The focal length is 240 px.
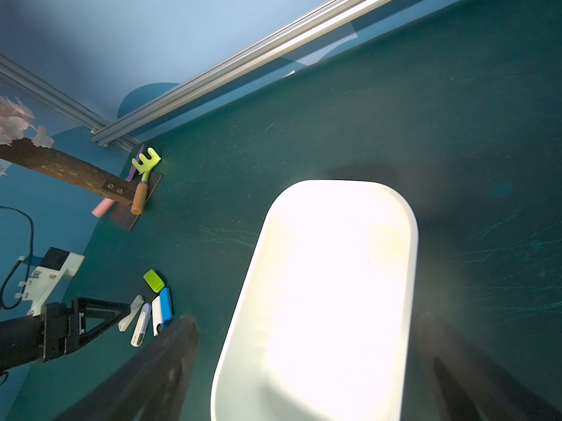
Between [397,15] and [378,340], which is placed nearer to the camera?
[378,340]

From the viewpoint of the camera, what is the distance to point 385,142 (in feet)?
1.028

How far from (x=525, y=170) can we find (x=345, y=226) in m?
0.189

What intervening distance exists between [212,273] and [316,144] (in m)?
0.258

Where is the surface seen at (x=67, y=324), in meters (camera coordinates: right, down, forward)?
(-0.296, 0.148, 0.362)

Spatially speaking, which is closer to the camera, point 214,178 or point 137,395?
point 137,395

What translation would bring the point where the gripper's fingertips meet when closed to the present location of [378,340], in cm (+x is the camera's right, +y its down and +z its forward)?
(8.9, 7.2, 13.3)

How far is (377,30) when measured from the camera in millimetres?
411

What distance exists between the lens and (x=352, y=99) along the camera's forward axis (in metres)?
0.380

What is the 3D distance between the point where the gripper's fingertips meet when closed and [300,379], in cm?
20.1

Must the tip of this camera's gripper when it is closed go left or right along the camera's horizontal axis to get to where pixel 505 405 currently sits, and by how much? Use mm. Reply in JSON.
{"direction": "right", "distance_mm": 46}

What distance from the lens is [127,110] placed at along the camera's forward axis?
766 millimetres

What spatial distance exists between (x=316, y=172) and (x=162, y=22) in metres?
0.460

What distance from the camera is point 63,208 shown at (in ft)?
2.223

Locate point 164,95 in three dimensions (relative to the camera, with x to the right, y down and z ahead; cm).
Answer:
(-30.1, -28.0, 63.6)

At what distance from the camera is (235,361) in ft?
0.837

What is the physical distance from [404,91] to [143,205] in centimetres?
60.0

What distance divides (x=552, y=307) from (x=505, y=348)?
48 mm

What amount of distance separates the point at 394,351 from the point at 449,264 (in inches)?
3.75

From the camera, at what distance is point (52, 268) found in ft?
1.288

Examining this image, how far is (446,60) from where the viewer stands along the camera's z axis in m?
0.311

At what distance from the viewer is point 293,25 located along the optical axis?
42.7cm

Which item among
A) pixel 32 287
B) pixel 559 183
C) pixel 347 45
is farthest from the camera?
pixel 347 45

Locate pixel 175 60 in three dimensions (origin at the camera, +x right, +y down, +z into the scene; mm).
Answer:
(-249, -336, 576)

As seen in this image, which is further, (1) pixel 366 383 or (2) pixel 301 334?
(2) pixel 301 334

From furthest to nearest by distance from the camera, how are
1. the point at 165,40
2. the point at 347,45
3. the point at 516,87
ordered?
the point at 165,40
the point at 347,45
the point at 516,87

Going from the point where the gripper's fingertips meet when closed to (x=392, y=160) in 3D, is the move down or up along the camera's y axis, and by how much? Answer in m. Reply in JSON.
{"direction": "up", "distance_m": 0.108}
